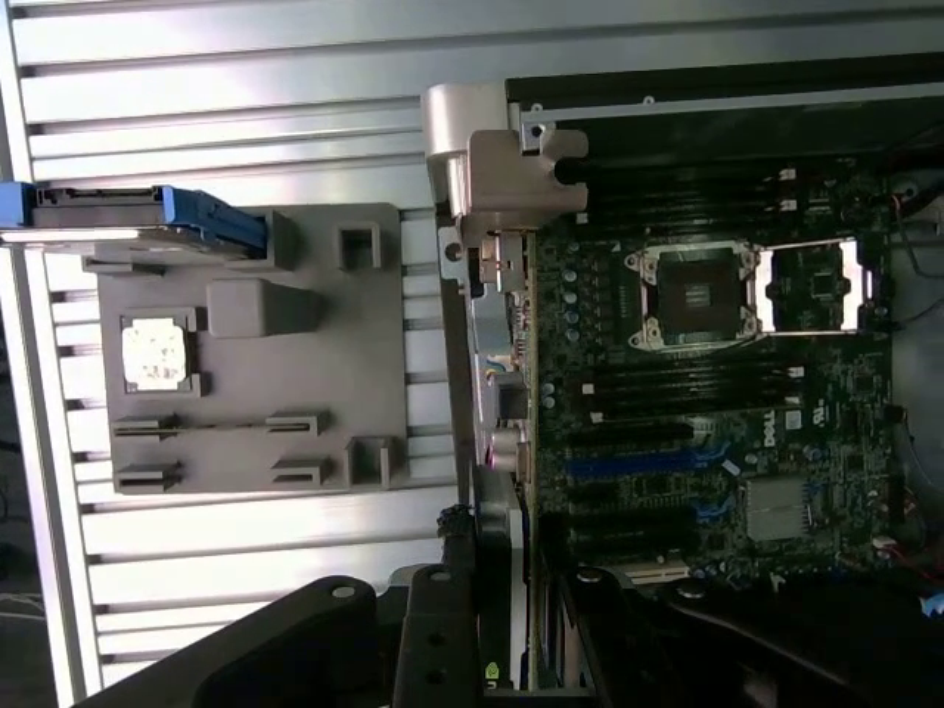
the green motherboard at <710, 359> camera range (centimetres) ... 41
